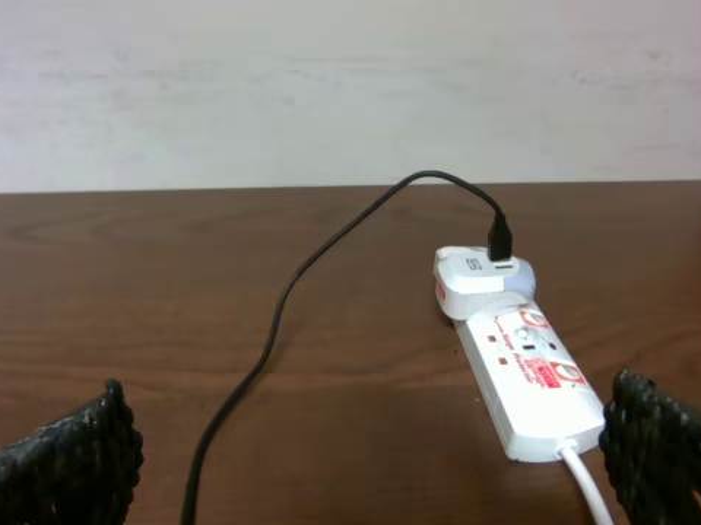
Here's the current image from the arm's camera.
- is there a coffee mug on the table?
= no, there's no coffee mug on the table.
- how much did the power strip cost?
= i can't tell its price from a photo.
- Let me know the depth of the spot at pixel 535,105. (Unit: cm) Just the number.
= 57.4
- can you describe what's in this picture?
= a white power strip with a white adapter and a black cable plugged into it sits on a brown wood-look surface by a pale wall, with dark textured gripper fingers at the lower corners.
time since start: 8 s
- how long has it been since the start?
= 8 seconds
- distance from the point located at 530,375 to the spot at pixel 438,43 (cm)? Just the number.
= 40.1
